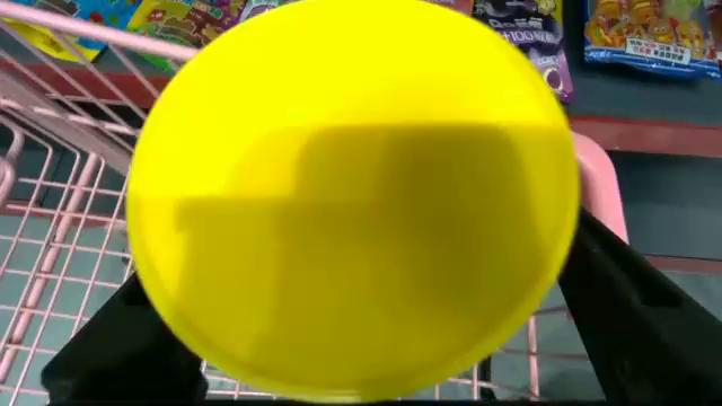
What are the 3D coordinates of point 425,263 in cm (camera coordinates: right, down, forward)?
(1.0, 0.9, 6.3)

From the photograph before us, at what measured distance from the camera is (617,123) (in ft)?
1.444

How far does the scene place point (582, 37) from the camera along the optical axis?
0.465 meters

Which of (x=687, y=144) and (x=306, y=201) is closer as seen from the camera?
(x=306, y=201)

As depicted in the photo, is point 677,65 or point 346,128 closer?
point 346,128

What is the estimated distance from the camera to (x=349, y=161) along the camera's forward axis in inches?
2.68

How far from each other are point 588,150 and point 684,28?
0.442m

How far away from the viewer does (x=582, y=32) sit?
466mm

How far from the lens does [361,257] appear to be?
0.210ft

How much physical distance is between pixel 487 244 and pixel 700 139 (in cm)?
55.8

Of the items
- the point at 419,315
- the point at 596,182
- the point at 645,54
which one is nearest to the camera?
the point at 419,315

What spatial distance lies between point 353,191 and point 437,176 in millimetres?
15

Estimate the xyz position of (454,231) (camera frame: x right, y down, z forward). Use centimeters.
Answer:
(1.5, 0.4, 6.3)

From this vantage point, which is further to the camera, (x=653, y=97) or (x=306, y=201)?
(x=653, y=97)

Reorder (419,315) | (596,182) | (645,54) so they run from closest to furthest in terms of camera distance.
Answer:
(419,315), (596,182), (645,54)

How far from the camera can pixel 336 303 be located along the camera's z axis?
63mm

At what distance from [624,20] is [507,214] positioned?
0.526 m

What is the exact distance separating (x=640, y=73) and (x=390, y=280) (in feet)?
1.815

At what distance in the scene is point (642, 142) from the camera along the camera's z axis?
458mm

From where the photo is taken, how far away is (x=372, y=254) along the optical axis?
0.210ft

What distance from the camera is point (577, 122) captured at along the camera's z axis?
440 mm

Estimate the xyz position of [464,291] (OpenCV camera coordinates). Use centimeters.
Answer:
(1.7, 1.4, 6.2)
